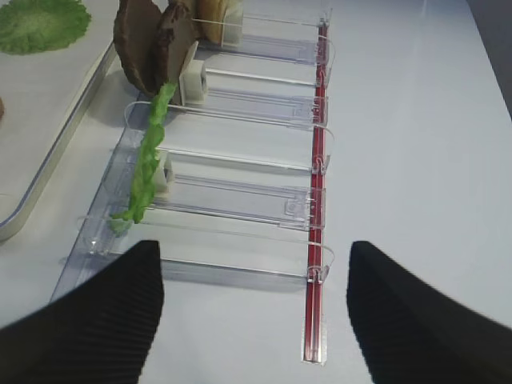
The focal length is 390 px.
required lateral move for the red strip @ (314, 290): right
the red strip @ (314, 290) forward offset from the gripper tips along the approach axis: 5.4 inches
